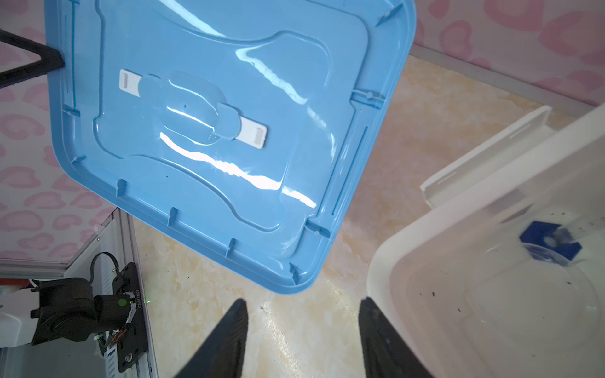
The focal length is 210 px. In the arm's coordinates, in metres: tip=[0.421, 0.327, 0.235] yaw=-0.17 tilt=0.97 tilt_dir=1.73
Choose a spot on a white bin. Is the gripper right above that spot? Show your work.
White bin: at (490, 312)
Where the gripper would land: (370, 298)
Offset right in the picture ≈ 0.123 m
Offset up in the picture ≈ -0.012 m
Picture right, in the arm's axes = (cos(yaw), sin(yaw)) = (cos(-0.17), sin(-0.17)) = (0.986, -0.169)
Picture up, in the arm's axes = (-sin(yaw), cos(yaw)) = (0.169, 0.986)
Move = offset right × picture right + offset up × picture up = 0.123 × (0.986, -0.169) + (-0.012) × (0.169, 0.986) = (0.119, -0.033) m
Goal = tip + move = (0.421, 0.327) + (0.119, -0.033) = (0.540, 0.294) m
Length of the move = √(0.119² + (-0.033)²) = 0.123 m
Lined up (within 0.02 m)? 0.123 ≥ 0.02, so no
